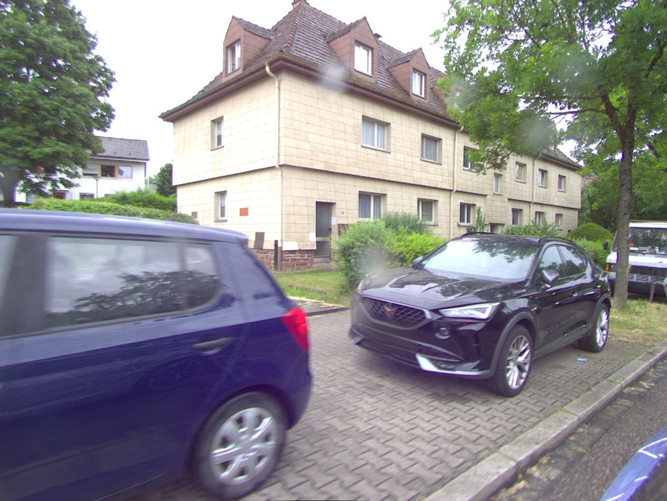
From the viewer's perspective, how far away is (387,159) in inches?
625

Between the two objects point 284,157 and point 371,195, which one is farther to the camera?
point 371,195

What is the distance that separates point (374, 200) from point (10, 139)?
61.3 feet

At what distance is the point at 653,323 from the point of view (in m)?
7.83

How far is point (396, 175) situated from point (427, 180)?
2.16 meters

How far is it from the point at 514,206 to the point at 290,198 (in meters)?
17.0

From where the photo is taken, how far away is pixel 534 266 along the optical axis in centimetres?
457

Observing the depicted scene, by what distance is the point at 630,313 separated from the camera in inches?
333

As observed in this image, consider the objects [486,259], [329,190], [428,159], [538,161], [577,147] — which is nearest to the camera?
[486,259]

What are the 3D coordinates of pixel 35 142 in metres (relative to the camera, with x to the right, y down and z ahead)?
(-17.28, -6.04, 23.40)

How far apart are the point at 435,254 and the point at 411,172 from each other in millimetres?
11804

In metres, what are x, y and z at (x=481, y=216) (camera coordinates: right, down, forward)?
(7.59, -1.69, 21.49)

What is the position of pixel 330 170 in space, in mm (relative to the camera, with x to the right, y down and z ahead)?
(-103, -2584, 13991)

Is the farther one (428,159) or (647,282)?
(428,159)

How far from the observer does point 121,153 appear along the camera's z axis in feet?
124

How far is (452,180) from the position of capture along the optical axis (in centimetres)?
1923

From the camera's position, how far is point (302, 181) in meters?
13.2

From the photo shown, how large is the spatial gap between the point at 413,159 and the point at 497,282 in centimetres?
1355

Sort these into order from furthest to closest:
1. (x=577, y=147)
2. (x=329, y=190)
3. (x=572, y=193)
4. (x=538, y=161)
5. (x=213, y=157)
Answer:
1. (x=572, y=193)
2. (x=538, y=161)
3. (x=213, y=157)
4. (x=329, y=190)
5. (x=577, y=147)

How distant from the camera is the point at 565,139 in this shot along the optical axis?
11.1 m

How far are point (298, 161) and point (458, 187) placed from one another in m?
9.68

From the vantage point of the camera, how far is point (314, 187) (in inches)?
533

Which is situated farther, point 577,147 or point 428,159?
point 428,159
